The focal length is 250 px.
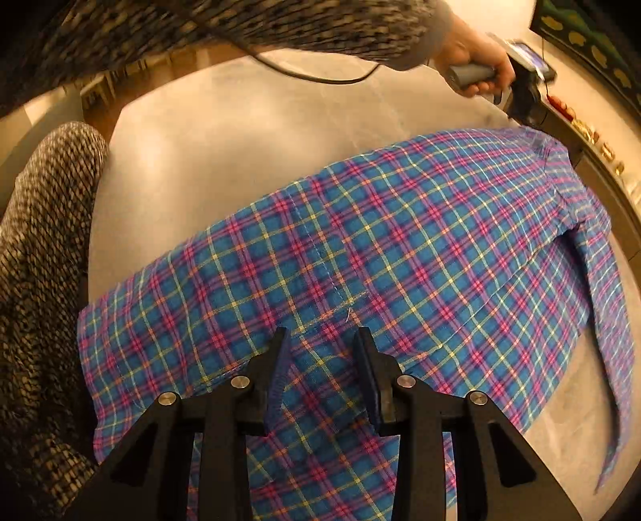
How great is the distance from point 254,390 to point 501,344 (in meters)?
0.134

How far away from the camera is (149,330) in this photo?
0.115m

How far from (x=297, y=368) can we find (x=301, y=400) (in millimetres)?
16

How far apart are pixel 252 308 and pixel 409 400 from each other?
0.276ft

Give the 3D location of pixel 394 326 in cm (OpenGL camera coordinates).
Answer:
(3.7, -2.7, -11.7)

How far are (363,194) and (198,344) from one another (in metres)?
0.123

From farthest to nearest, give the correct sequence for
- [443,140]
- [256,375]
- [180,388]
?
[443,140] > [180,388] > [256,375]

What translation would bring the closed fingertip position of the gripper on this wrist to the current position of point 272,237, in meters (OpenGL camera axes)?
(-0.027, 0.056, -0.002)

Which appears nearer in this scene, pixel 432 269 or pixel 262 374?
pixel 262 374

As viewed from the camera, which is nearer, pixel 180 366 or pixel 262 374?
pixel 262 374

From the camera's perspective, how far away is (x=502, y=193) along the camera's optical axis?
5.75 inches

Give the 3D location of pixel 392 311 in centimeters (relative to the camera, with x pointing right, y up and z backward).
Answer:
(3.6, -1.9, -12.0)

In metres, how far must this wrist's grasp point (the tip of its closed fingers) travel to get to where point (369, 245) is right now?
0.057

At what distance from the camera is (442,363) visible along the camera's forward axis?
0.361ft

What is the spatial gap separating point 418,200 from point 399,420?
0.122 metres

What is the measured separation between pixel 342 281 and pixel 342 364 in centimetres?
4.1

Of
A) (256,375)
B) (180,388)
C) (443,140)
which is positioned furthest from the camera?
(443,140)

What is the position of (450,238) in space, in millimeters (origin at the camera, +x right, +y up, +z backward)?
(77, 20, -132)

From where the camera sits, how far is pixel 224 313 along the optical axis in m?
0.117

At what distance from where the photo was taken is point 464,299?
12.3 cm

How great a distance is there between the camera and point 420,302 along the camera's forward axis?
4.77 inches

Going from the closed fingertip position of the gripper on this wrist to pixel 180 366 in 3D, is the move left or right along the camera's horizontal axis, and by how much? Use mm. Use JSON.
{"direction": "left", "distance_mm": 76}

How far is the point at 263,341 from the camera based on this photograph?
4.50 inches

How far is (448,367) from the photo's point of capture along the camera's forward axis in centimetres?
10.9

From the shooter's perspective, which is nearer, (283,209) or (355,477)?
(355,477)

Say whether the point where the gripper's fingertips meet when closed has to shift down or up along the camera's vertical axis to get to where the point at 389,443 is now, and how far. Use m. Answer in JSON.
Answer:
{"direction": "down", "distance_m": 0.044}

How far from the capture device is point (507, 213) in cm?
13.9
